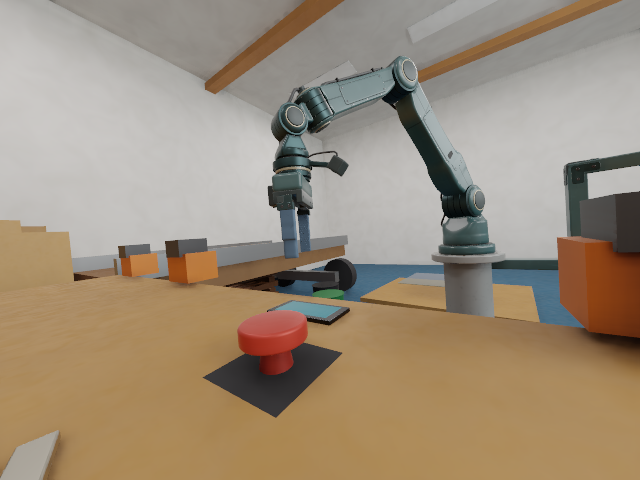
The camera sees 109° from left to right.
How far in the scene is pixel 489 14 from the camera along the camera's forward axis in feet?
10.99

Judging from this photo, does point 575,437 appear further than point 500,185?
No

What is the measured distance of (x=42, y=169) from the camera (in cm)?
261.1

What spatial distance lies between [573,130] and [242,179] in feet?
21.20

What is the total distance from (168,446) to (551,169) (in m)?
6.55

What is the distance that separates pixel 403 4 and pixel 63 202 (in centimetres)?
500.2

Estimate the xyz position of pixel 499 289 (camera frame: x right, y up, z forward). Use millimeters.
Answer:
(2442, -673, 3126)

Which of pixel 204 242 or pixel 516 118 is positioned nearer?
pixel 204 242

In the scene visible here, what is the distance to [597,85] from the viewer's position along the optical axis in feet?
13.50

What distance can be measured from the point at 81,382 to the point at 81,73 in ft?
14.61

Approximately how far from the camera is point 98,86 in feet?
9.97

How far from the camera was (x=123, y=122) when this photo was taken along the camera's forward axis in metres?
3.24

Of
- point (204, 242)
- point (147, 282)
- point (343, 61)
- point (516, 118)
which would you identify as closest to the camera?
point (204, 242)

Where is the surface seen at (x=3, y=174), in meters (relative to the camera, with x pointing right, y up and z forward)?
(-3.296, 0.682, 2.393)

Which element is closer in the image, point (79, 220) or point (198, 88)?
point (79, 220)

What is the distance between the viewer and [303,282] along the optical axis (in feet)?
16.04

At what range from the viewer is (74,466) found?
154 mm

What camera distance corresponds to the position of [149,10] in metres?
2.92

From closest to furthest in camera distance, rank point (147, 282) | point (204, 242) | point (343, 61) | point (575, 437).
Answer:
point (575, 437) → point (204, 242) → point (147, 282) → point (343, 61)

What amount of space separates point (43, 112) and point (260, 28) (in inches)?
113.17

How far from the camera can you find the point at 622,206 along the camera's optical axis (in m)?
0.23

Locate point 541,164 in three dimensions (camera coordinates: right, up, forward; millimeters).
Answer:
(4425, 1508, 4591)
